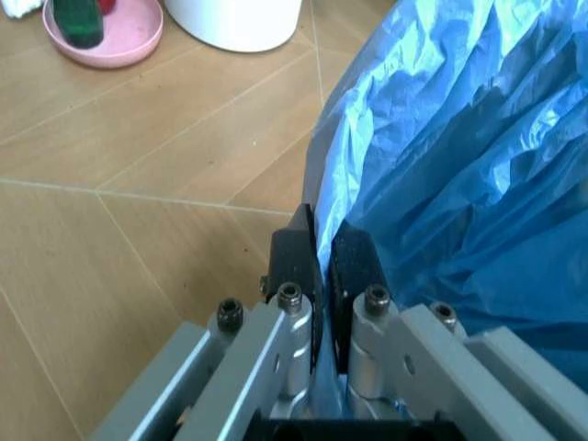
Q: what's the real distance the crinkly blue bag at pixel x=459, y=165 to point x=352, y=180
A: approximately 12.1 centimeters
Q: Would you say the crinkly blue bag at pixel x=459, y=165 lies more than 40 centimeters from where the camera is? Return a boolean.
A: false
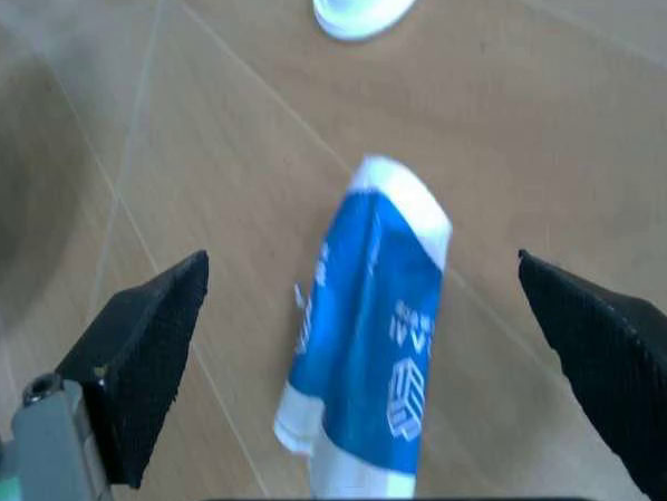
Q: what's the real distance the wrapper at pixel x=373, y=344 to point x=583, y=305
A: approximately 9.7 centimeters
Q: Would you say the wrapper at pixel x=373, y=344 lies more than 23 centimeters from where the camera is? Return a boolean.
A: false
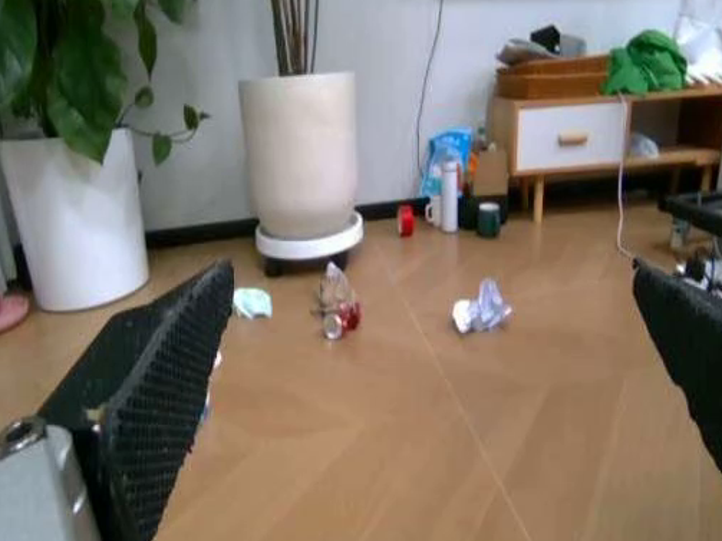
Q: what's the real distance the red can at pixel x=350, y=316 to point x=68, y=207
A: approximately 93.1 centimeters
Q: Would you say point x=68, y=207 lies more than 80 centimeters from where the camera is? Return a boolean.
A: true
